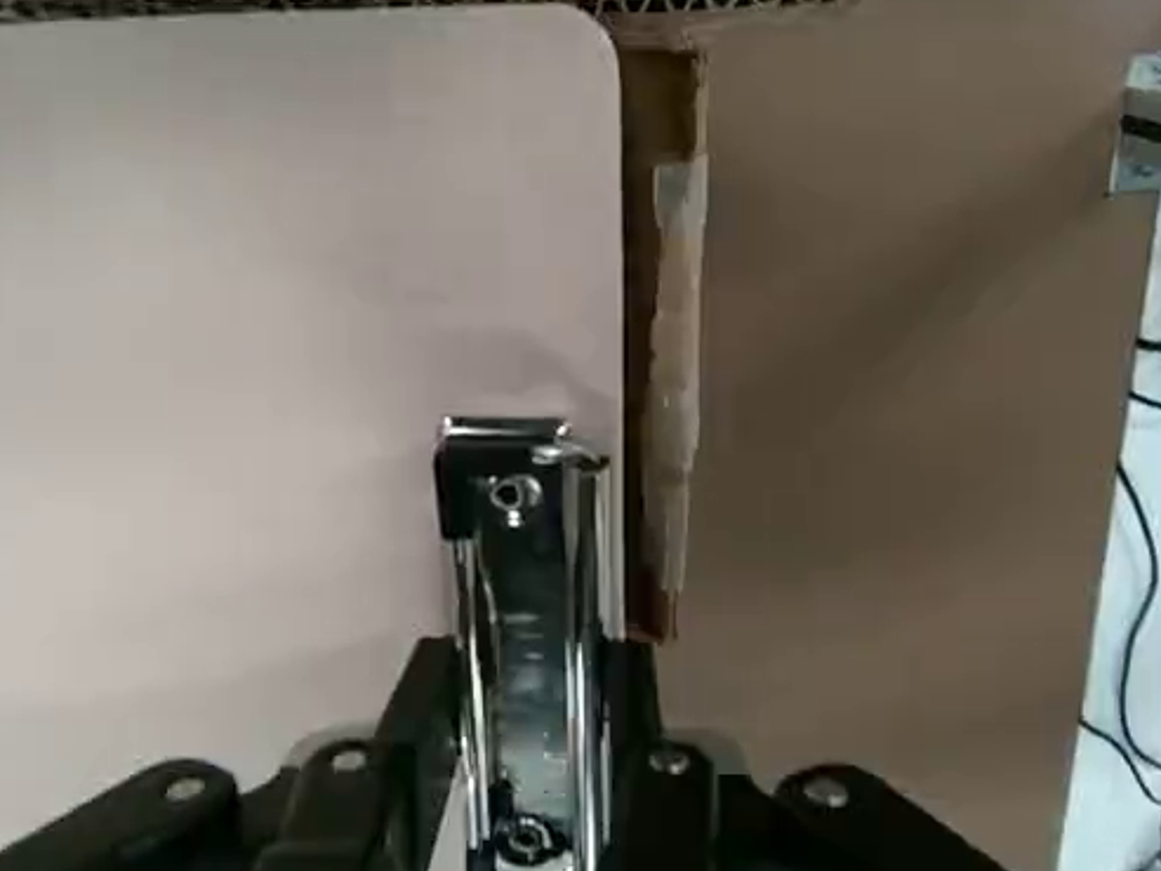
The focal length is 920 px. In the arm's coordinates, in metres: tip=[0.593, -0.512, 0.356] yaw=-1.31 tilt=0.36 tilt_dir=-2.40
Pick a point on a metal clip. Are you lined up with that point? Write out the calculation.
Metal clip: pixel (521, 490)
Spot straight below the gripper: (537, 688)
Gap right in the picture ≈ 0.000 m
Gap up in the picture ≈ 0.030 m
Picture right, in the arm's axes = (cos(yaw), sin(yaw)) = (cos(-1.31), sin(-1.31)) = (0.258, -0.966)
Picture up, in the arm's axes = (-sin(yaw), cos(yaw)) = (0.966, 0.258)
Move = gap right · picture right + gap up · picture up = 0.000 · (0.258, -0.966) + 0.030 · (0.966, 0.258) = (0.029, 0.008) m
New position = tip + move = (0.593, -0.512) + (0.029, 0.008) = (0.622, -0.504) m
Distance to move = √(0.029² + 0.008²) = 0.030 m
Lined up (within 0.02 m)? 0.030 ≥ 0.02, so no
